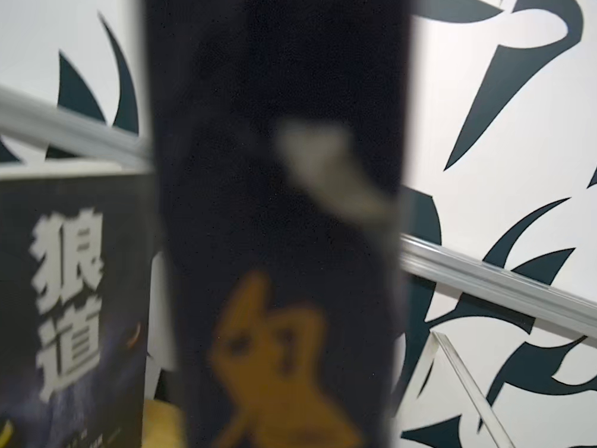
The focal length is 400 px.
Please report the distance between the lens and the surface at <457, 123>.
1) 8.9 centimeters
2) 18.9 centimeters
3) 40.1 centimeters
3)

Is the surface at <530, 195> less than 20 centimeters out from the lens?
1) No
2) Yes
1)

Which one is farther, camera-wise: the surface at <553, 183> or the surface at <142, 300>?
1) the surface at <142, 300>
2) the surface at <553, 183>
2)

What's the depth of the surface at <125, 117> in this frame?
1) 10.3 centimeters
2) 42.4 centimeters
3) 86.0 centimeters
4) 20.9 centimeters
2)

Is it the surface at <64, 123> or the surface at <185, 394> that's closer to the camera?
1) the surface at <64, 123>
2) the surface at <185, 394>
2)

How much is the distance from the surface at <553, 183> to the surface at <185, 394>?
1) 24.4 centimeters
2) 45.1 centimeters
2)

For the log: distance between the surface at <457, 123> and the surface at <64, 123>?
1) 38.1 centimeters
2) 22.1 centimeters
1)

